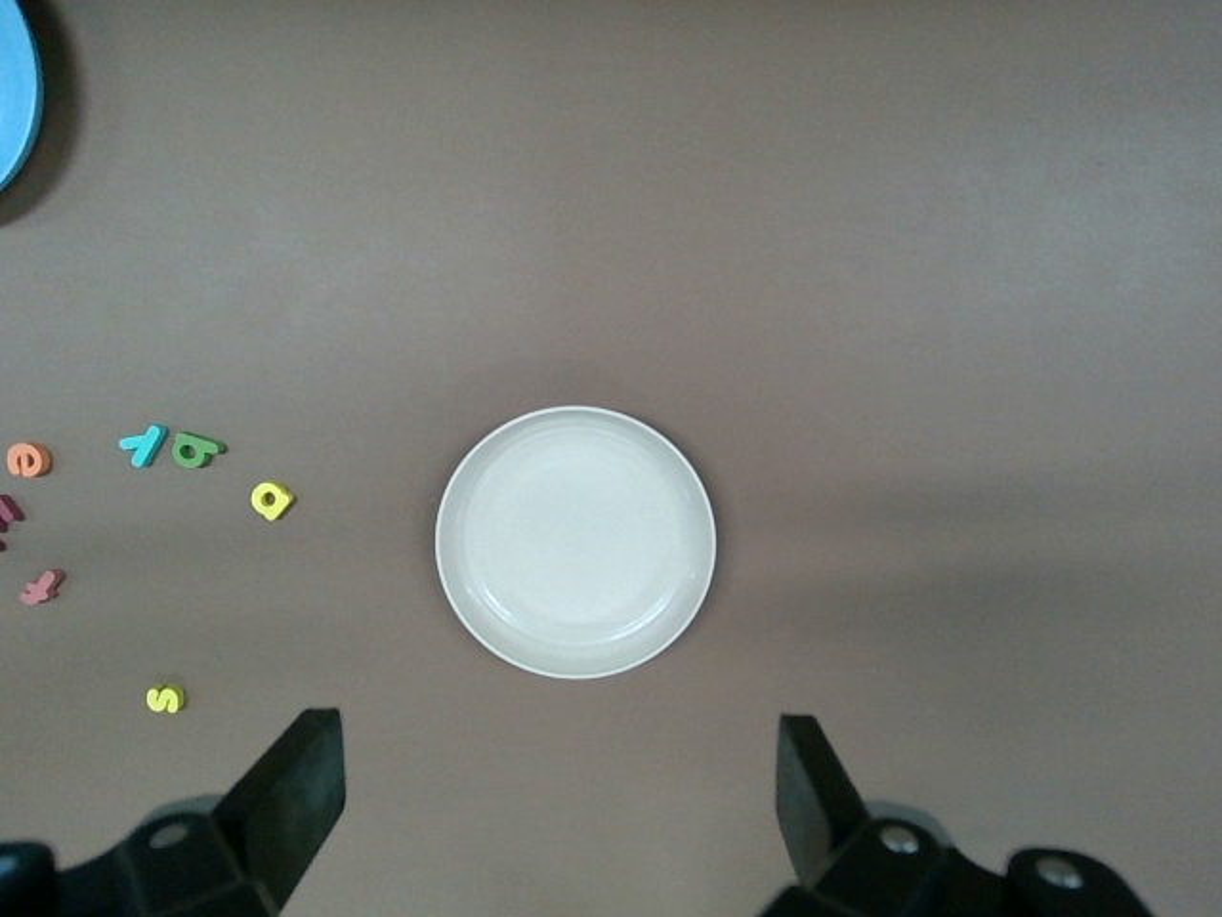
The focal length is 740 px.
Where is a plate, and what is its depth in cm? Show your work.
Location: (575, 520)
Opposite edges: (436, 542), (715, 542)
Size in pixels = 715 - 436 = 279 px
Real size ~ 19.8 cm
Depth = focal length * real size / size in pixels = 740 * 19.8 / 279 = 52.5 cm
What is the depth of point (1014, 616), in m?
0.549
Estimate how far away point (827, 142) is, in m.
0.501
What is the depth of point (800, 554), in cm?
54.6
